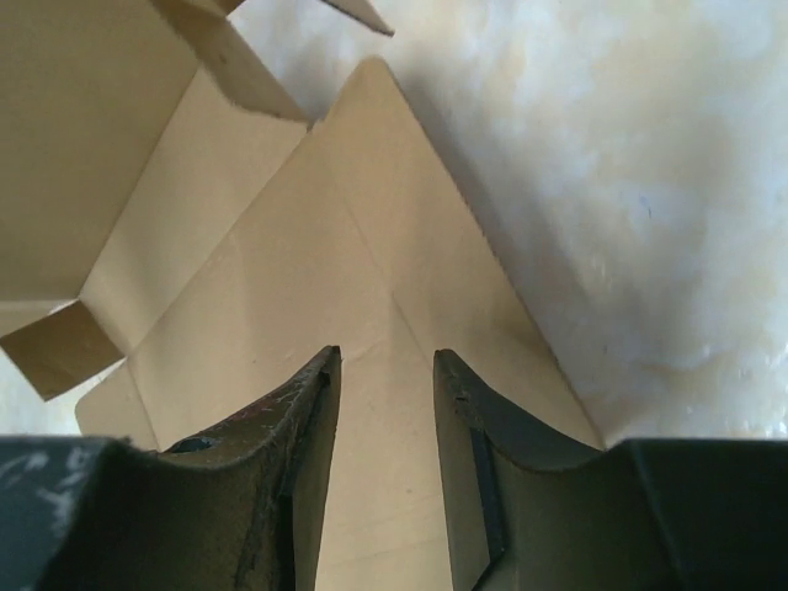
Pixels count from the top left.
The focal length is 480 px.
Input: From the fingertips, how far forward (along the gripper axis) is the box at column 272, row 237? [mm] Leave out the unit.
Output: 108
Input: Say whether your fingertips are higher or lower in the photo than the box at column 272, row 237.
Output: lower
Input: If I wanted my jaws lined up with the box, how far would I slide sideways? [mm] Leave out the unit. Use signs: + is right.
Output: -60
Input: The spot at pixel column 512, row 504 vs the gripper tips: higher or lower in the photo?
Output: lower
